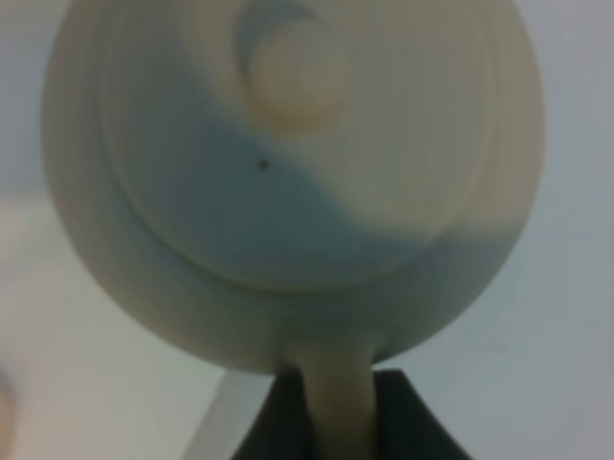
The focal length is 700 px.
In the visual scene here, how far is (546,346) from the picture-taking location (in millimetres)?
378

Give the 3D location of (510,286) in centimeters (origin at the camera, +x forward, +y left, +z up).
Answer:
(37.0, -10.7, -3.0)

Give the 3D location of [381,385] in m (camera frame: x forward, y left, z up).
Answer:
(0.109, -0.012, -0.024)

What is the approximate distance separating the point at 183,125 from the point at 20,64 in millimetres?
62

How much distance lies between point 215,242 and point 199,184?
1.4cm

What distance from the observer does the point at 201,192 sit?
170mm

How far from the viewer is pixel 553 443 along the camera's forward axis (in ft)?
1.27

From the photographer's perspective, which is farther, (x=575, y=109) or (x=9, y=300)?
(x=575, y=109)

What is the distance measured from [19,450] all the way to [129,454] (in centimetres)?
7.3

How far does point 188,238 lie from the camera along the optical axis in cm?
17.0

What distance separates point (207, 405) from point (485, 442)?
0.15 metres

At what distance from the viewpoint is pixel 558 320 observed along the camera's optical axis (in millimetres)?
377

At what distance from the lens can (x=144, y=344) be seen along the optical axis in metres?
0.33

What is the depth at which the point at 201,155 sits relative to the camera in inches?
6.68

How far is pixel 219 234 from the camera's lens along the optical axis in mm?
170

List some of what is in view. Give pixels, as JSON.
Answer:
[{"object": "teapot", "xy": [287, 158]}]

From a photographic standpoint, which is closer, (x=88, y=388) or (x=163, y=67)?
(x=163, y=67)

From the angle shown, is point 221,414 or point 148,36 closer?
point 148,36
